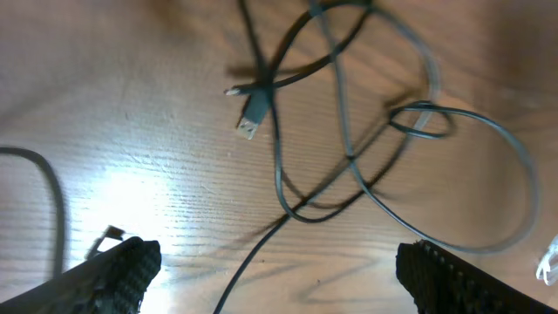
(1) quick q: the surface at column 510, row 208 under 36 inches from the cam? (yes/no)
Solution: yes
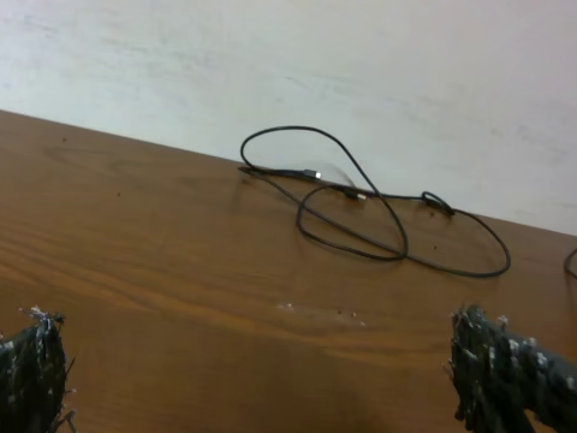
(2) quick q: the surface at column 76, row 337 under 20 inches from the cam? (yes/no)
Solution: yes
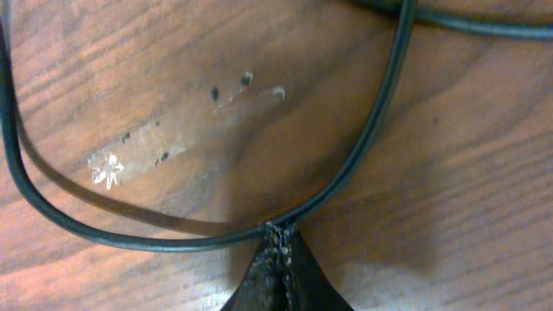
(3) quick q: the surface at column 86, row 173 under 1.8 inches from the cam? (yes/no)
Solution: no
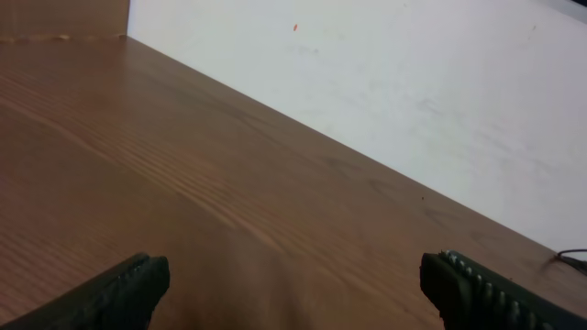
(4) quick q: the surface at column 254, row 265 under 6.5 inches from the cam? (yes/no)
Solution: no
